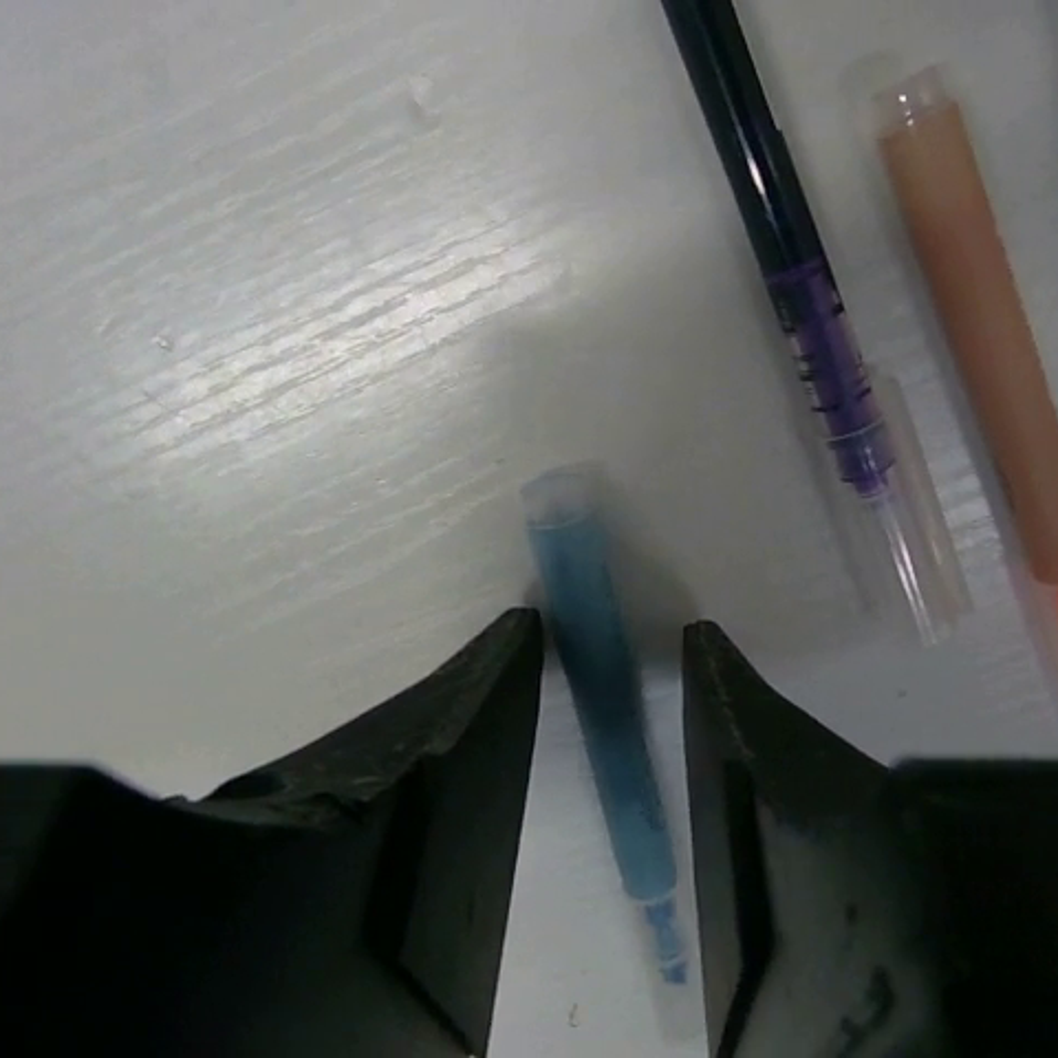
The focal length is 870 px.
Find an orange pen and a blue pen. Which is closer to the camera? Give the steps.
Orange pen: pixel (929, 153), depth ≈ 12.1 cm
Blue pen: pixel (565, 527), depth ≈ 14.2 cm
Depths: 12.1 < 14.2
Answer: orange pen
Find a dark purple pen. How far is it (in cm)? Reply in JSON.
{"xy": [873, 446], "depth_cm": 13.7}
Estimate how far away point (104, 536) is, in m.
0.145
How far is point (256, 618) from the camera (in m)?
0.150
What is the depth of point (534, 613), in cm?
14.3
